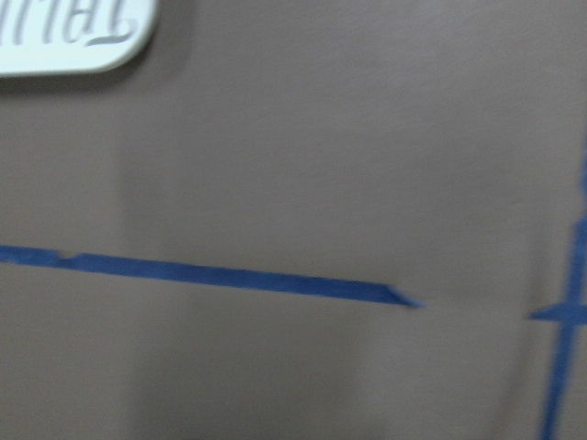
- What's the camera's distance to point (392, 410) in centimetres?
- From the lens, point (392, 410) is about 21 cm away.
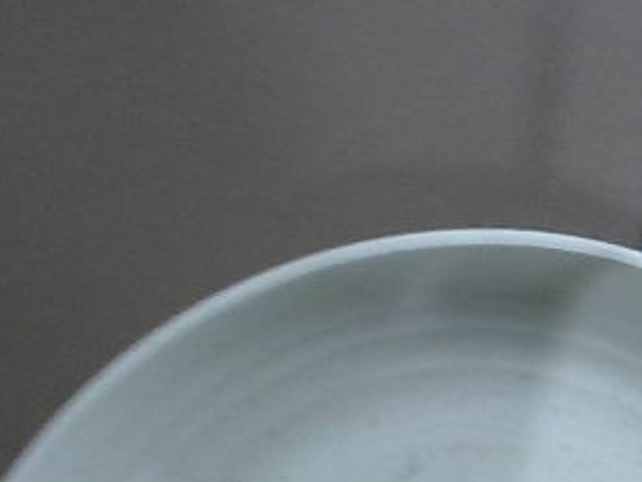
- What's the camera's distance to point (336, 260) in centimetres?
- From the lens, point (336, 260) is about 18 cm away.
